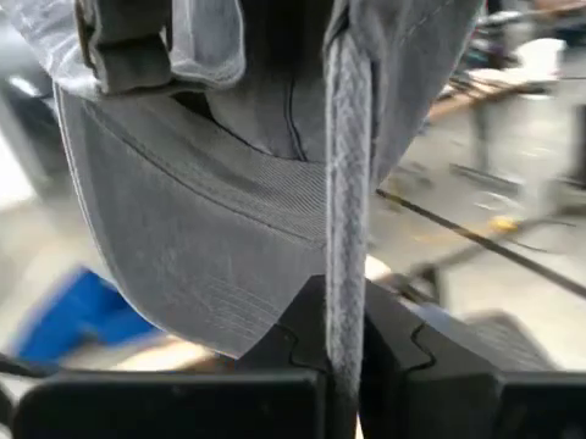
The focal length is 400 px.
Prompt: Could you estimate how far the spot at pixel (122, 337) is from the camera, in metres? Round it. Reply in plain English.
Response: The spot at pixel (122, 337) has a depth from the camera of 2.35 m.

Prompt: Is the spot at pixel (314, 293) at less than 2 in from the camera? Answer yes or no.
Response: no

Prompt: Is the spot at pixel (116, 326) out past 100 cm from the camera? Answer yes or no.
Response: yes

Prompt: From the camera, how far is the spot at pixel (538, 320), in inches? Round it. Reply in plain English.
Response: From the viewpoint of this photo, the spot at pixel (538, 320) is 68 in away.

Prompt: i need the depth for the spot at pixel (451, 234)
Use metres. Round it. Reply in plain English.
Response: The estimated depth of the spot at pixel (451, 234) from the camera is 2.52 m.

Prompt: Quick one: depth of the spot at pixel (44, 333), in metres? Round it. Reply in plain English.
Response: The distance from the camera to the spot at pixel (44, 333) is 2.25 m.

